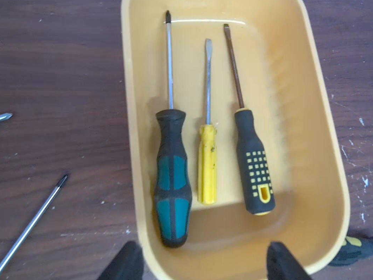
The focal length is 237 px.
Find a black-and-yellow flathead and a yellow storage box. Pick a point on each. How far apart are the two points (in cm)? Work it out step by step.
Black-and-yellow flathead: at (254, 164), depth ~ 21.6 cm
Yellow storage box: at (298, 87), depth ~ 22.8 cm
Offset in the image plane ~ 8.0 cm
Depth offset = 22.8 - 21.6 = 1.2 cm
Distance = sqrt(offset in the image plane**2 + depth offset**2) = sqrt(8.0**2 + 1.2**2) = 8.1 cm
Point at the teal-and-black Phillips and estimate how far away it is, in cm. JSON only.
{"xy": [173, 175], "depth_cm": 19.6}
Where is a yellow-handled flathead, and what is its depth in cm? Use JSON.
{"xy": [208, 164], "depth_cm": 21.8}
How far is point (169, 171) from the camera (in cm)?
19.7
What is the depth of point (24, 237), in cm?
19.0
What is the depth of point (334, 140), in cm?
19.6
